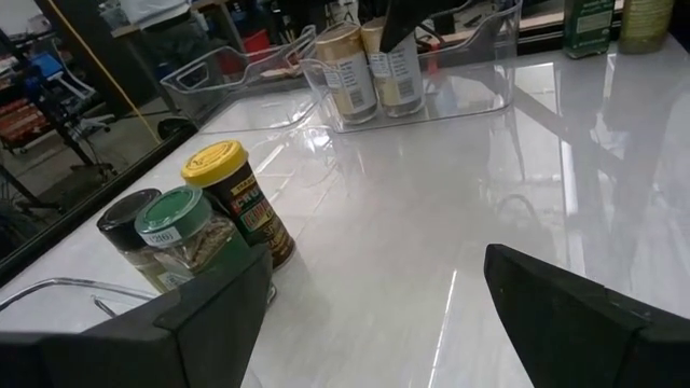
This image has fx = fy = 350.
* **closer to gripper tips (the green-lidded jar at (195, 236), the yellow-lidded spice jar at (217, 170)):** green-lidded jar
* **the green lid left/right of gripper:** left
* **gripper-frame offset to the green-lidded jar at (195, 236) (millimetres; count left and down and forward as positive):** [104, 40, 96]
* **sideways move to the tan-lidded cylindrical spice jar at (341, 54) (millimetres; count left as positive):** 20
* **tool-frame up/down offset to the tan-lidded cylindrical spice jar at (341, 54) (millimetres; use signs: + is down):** -75
